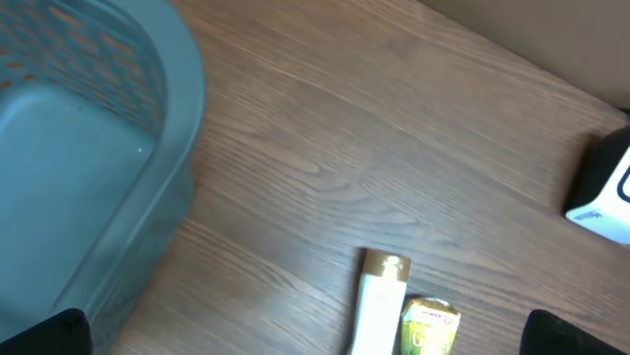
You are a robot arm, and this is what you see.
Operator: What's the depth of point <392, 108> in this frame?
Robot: Approximately 19.7 inches.
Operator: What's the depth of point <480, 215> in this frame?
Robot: Approximately 19.2 inches.
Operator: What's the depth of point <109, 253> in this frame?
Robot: Approximately 7.0 inches.
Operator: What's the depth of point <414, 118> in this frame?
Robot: Approximately 19.8 inches.
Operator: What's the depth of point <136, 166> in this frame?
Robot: Approximately 17.3 inches.
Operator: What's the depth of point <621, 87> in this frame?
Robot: Approximately 19.8 inches.
